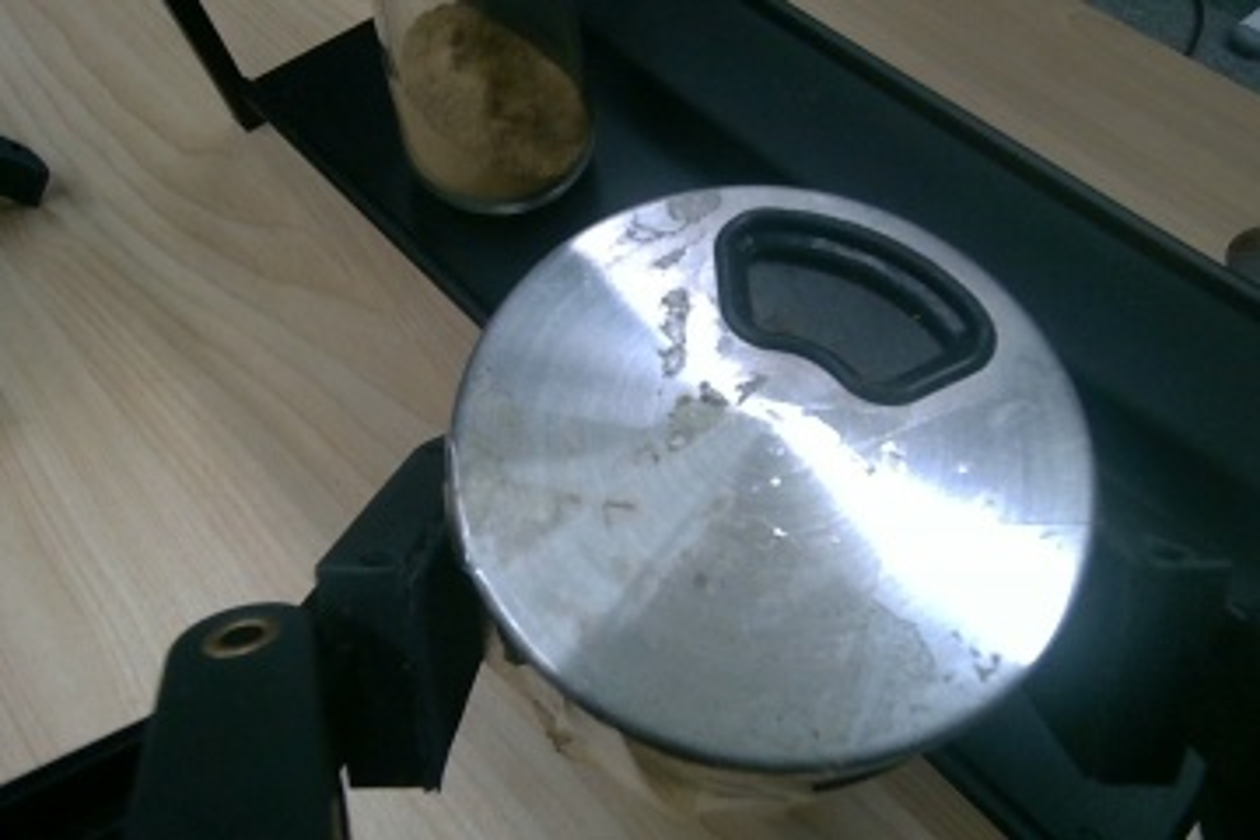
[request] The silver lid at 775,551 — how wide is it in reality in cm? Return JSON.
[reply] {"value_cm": 6.2}
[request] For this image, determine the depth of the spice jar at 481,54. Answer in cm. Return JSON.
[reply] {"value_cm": 21.8}
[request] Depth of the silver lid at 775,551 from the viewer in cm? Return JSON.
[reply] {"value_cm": 7.0}
